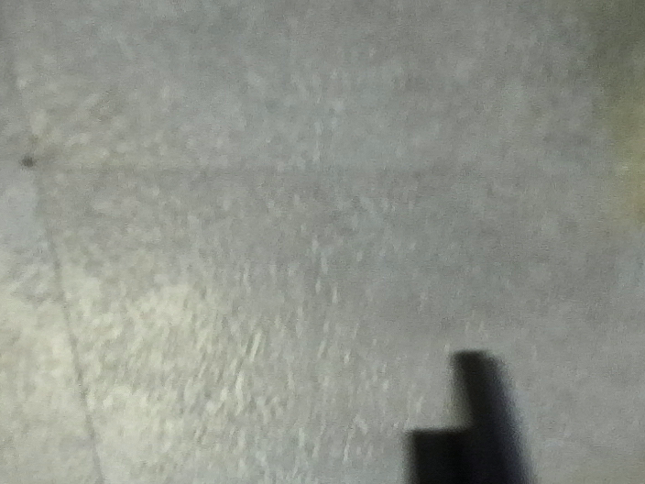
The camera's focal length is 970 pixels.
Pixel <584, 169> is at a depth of 187 millimetres.
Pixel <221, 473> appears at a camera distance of 230 millimetres.
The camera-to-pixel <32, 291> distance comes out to 210 millimetres.
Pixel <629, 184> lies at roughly 188 millimetres from the camera.
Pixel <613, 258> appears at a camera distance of 196 millimetres.
